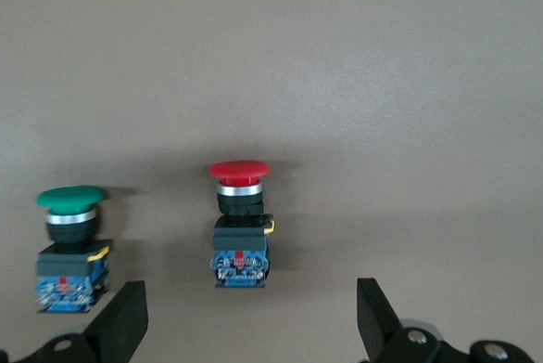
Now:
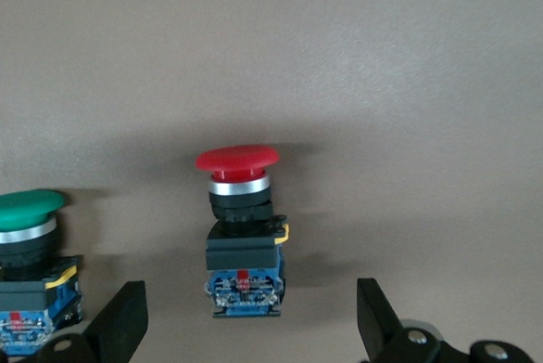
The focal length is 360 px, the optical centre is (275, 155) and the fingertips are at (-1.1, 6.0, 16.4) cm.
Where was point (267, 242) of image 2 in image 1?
[258, 232]
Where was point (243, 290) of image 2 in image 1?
[238, 266]
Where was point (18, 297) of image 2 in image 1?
[66, 266]
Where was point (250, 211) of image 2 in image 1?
[247, 208]
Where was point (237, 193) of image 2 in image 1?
[238, 194]
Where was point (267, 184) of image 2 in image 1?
[260, 189]
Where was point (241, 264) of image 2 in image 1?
[239, 247]
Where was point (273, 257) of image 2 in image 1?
[262, 243]
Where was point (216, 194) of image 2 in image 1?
[222, 194]
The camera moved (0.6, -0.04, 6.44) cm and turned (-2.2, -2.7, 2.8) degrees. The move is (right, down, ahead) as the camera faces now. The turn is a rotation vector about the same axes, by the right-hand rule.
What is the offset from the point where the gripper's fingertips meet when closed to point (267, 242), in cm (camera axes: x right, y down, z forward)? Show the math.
Same point in image 1: (258, 232)
Lens distortion: small
Without the rotation = (258, 232) rotated by (2.2, 2.7, -2.8) degrees = (278, 218)
Shift in y = 218 - 242 = -24 px
Pixels from centre = 218 - 155 = 63 px
Depth = (focal length * move down - pixels from centre * move ahead) / shift = (360 * (-0.04) - 63 * 6.44) / (-24) = (-14.4 - 405.72) / (-24) = -420.12 / (-24) = 17.5 cm
Right of the camera = (x - centre x) * depth / focal length = (267 - 275) * 17.5 / 360 = -0.4 cm
Down from the camera = (y - centre y) * depth / focal length = (242 - 155) * 17.5 / 360 = 4.2 cm
From the fingertips = (right, down, depth) - fingertips = (-0.4, 4.2, 17.5) - (-1.1, 6.0, 16.4) = (0.7, -1.8, 1.1) cm
Is that point where the fingertips would close? maybe
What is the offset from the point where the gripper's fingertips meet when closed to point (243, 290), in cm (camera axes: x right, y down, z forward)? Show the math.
Same point in image 1: (238, 266)
Lens distortion: small
Without the rotation = (238, 266) rotated by (2.2, 2.7, -2.8) degrees = (260, 252)
Shift in y = 252 - 290 = -38 px
Pixels from centre = 252 - 155 = 97 px
Depth = (focal length * move down - pixels from centre * move ahead) / shift = (360 * (-0.04) - 97 * 6.44) / (-38) = (-14.4 - 624.68) / (-38) = -639.08 / (-38) = 16.8 cm
Right of the camera = (x - centre x) * depth / focal length = (243 - 275) * 16.8 / 360 = -1.5 cm
Down from the camera = (y - centre y) * depth / focal length = (290 - 155) * 16.8 / 360 = 6.3 cm
From the fingertips = (right, down, depth) - fingertips = (-1.5, 6.3, 16.8) - (-1.1, 6.0, 16.4) = (-0.4, 0.3, 0.4) cm
Is that point where the fingertips would close? yes
